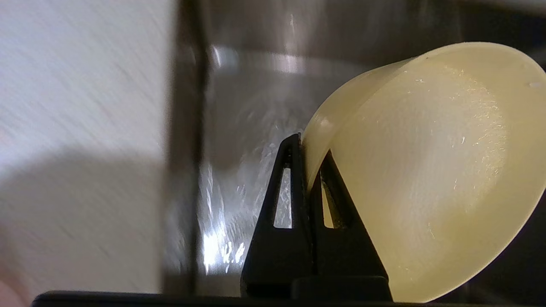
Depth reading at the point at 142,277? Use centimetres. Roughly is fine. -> 19 centimetres
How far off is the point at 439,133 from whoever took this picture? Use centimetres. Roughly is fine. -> 16 centimetres
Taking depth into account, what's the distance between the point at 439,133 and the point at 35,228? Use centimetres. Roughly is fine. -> 25 centimetres
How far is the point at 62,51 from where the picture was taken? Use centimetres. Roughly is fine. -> 19 centimetres
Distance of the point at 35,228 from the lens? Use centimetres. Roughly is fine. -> 17 centimetres
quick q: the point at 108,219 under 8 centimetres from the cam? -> no
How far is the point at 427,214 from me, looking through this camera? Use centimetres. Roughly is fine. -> 17 centimetres
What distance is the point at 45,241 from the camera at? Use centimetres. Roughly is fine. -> 17 centimetres
